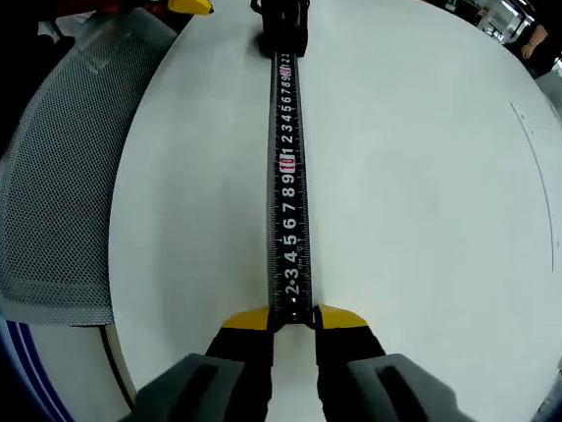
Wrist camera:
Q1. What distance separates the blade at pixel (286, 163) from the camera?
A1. Estimated at 13.0 centimetres.

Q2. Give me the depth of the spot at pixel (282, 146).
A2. It's 13.3 centimetres away.

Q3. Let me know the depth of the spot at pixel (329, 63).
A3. Maybe 17.0 centimetres.

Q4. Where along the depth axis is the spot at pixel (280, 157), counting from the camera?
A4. About 13.1 centimetres.

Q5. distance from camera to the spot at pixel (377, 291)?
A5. Close to 12.3 centimetres.

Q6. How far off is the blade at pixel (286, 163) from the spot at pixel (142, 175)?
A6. Roughly 13.7 centimetres in a straight line.

